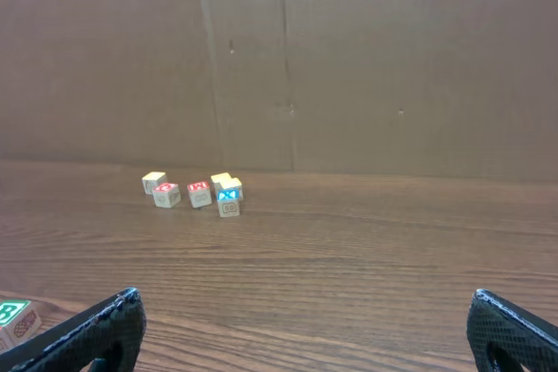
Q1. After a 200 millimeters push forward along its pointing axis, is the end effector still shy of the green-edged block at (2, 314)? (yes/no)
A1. no

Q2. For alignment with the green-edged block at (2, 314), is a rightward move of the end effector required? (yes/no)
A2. no

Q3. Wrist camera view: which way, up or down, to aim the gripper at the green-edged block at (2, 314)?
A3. down

